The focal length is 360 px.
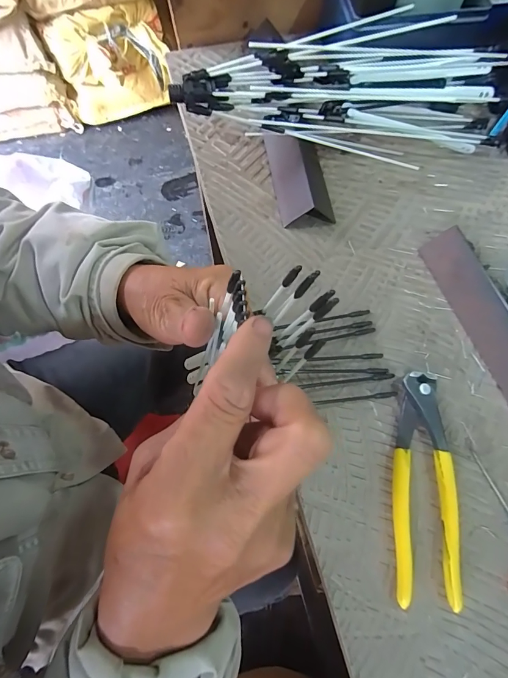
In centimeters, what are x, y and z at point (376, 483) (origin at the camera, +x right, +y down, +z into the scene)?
(9.4, 11.2, 26.5)

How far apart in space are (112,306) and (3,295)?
3.82 inches

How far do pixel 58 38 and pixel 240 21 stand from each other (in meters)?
1.226

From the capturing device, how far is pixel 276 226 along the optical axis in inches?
13.65

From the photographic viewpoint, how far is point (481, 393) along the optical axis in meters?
0.295

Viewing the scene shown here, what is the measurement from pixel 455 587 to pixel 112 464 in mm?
349

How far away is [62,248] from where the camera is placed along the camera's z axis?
243 millimetres

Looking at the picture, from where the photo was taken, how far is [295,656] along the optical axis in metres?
0.831

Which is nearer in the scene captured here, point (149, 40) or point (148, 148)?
point (149, 40)

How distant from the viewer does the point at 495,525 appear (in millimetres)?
258

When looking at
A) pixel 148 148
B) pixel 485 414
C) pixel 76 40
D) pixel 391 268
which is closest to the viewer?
pixel 485 414

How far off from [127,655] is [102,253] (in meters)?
0.218

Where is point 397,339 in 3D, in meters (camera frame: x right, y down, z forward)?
(0.125, 0.003, 0.310)

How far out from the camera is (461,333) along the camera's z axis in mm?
315

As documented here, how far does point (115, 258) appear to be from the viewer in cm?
24.2

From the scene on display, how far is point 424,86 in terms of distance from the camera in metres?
0.347

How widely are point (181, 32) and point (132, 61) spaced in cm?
120.4

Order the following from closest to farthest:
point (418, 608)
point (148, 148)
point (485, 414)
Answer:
point (418, 608) → point (485, 414) → point (148, 148)

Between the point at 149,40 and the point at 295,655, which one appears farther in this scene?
the point at 149,40

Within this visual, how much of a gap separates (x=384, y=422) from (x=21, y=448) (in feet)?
0.857

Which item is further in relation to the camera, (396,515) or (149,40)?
(149,40)

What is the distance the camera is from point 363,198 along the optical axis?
36.2cm

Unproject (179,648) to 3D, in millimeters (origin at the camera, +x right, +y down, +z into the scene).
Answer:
(-33, 138, 150)
